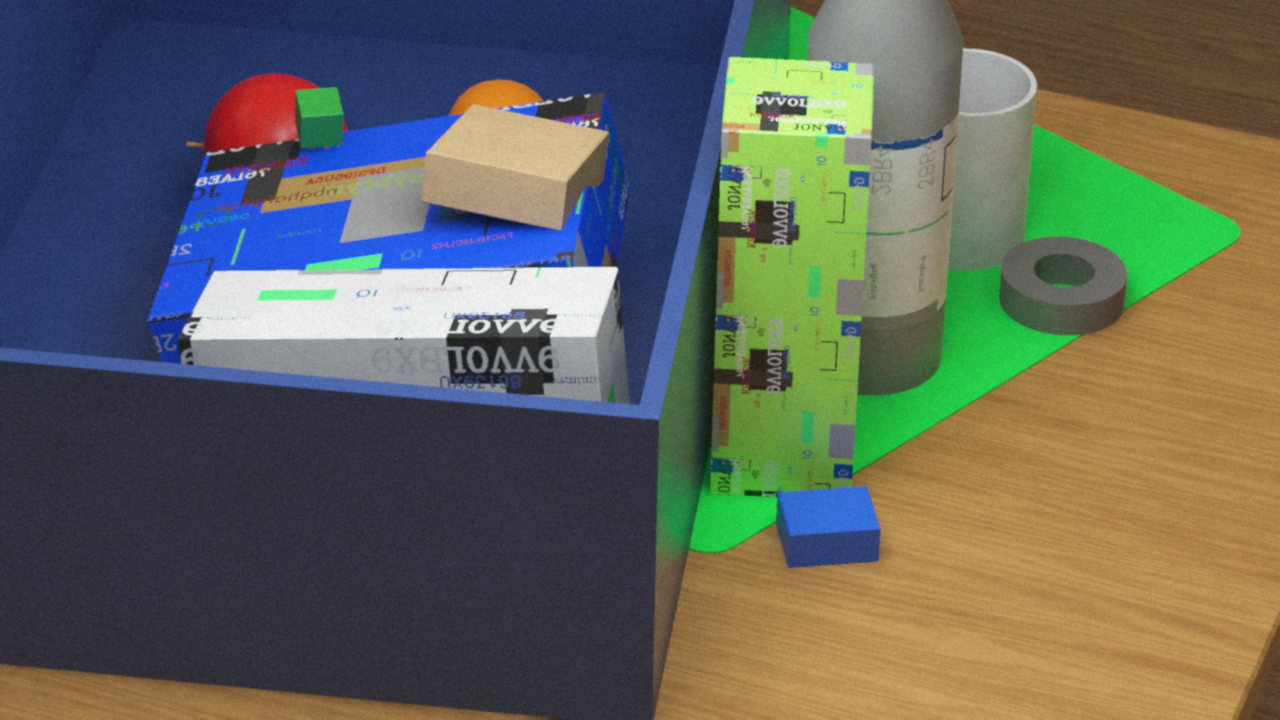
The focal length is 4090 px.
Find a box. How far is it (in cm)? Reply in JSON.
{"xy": [514, 166], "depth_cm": 194.9}
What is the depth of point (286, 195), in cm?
204.3
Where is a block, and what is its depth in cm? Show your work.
Pixel: (828, 527)
Opposite edges: (777, 530), (878, 523)
Apparent size = √((878 - 777)² + (530 - 523)²) = 101 px
Physical size ≈ 4.8 cm
Depth = focal length · physical size / apparent size = 4090 · 4.8 / 101 = 194.4 cm
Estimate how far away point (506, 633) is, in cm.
183.0
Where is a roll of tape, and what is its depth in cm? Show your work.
Pixel: (1059, 303)
Opposite edges: (1000, 280), (1125, 291)
Apparent size = √((1125 - 1000)² + (291 - 280)²) = 125 px
Physical size ≈ 6.5 cm
Depth = focal length · physical size / apparent size = 4090 · 6.5 / 125 = 212.7 cm
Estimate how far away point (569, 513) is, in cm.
178.8
